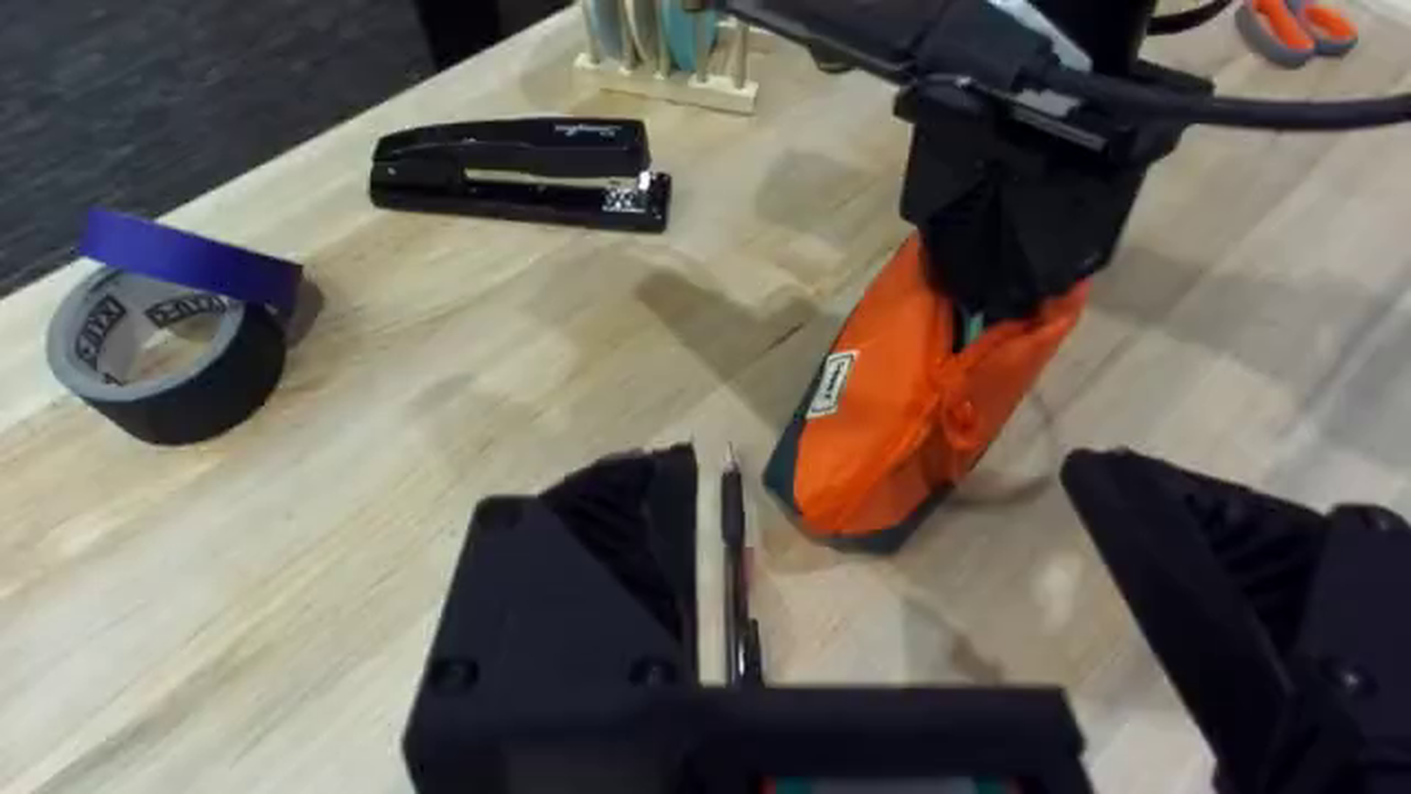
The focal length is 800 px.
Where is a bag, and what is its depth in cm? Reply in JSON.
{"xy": [916, 411], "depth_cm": 33.6}
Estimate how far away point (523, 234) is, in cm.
49.3
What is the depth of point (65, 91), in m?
1.79
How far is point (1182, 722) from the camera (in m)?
0.36
